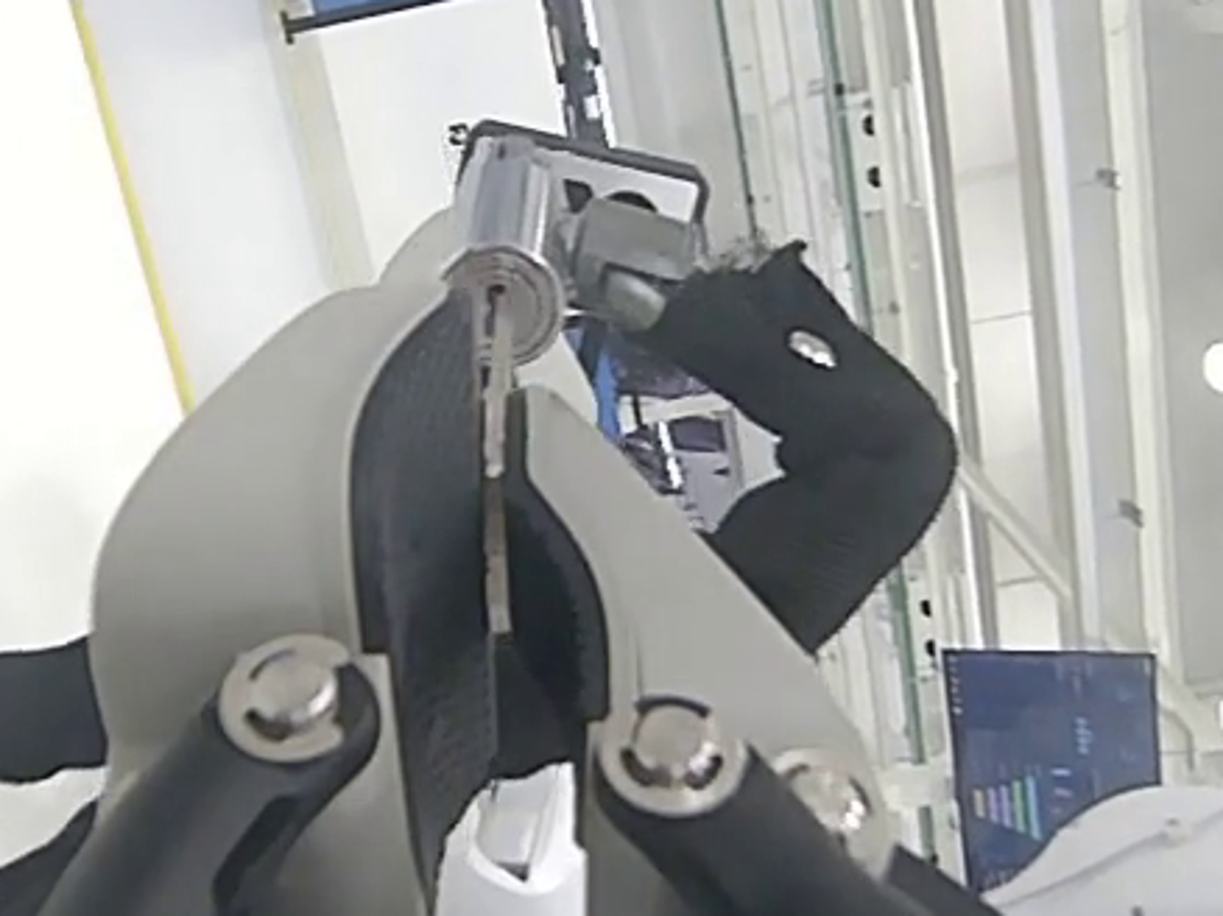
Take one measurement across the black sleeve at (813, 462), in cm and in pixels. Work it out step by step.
Physical size ≈ 5.0 cm
Edge pixels: (669, 303), (902, 559)
Apparent size = √((902 − 669)² + (559 − 303)²) = 346 px
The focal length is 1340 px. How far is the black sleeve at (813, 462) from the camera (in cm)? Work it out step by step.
Depth = focal length × physical size ÷ apparent size = 1340 × 5.0 ÷ 346 = 19.4 cm
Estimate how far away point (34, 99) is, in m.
0.69
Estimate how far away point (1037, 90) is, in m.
5.43
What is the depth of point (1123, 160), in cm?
540.6
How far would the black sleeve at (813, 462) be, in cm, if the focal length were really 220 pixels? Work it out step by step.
Depth = focal length × physical size ÷ apparent size = 220 × 5.0 ÷ 346 = 3.2 cm
